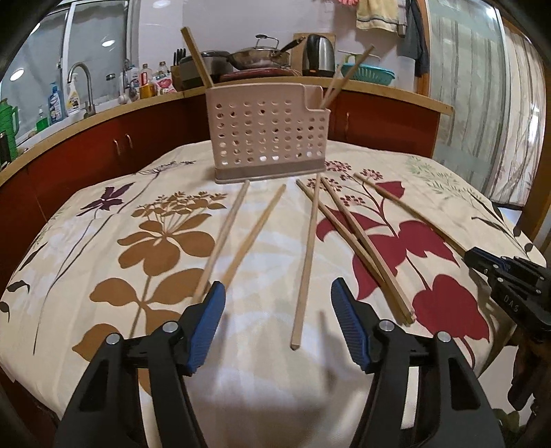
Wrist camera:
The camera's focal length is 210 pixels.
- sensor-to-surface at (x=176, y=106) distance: 79 cm
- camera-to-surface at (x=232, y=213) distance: 24 cm
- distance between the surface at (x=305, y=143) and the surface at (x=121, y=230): 29 cm
